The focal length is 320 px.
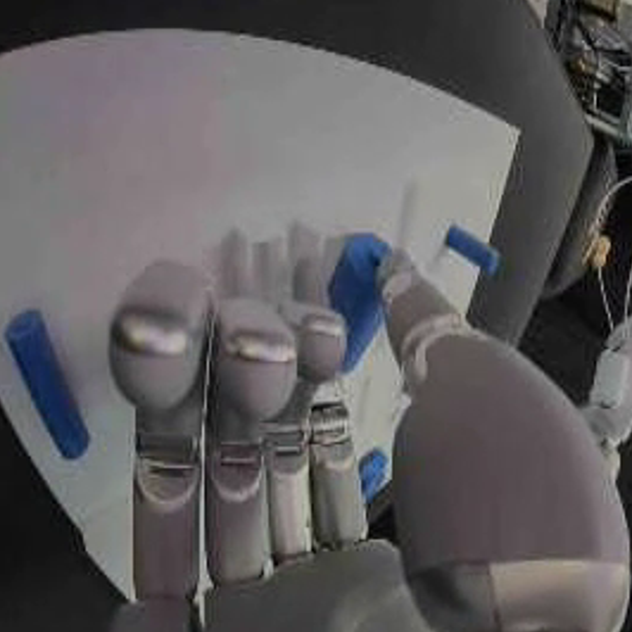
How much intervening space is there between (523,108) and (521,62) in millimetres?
43

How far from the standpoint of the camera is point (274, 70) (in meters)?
0.126

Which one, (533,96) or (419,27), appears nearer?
(419,27)

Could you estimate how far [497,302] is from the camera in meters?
0.425

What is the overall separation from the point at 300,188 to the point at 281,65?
1.93 inches

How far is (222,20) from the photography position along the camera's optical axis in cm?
10.6

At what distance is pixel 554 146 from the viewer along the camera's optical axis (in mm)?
338

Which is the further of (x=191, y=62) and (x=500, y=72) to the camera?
(x=500, y=72)

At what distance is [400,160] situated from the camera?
0.188m

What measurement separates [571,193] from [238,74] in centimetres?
65.0

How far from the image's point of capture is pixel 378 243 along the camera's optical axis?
0.176m

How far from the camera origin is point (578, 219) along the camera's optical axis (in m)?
0.984

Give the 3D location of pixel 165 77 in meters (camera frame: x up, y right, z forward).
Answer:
(0.072, -0.058, 0.103)

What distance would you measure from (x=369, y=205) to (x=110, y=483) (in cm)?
19.6

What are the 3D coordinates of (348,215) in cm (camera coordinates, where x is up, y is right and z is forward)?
(4.7, 1.8, 18.1)

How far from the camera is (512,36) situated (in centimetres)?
20.1

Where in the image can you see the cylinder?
[43,378]

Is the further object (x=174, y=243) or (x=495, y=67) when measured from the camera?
(x=495, y=67)
